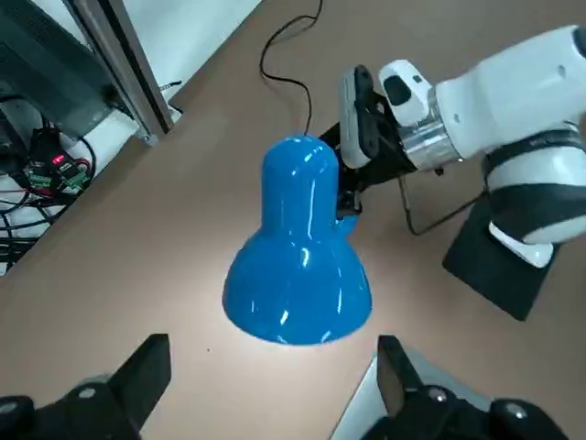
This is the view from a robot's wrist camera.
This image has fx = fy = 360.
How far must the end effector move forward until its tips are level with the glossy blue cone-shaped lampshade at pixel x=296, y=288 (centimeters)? 7.6 cm
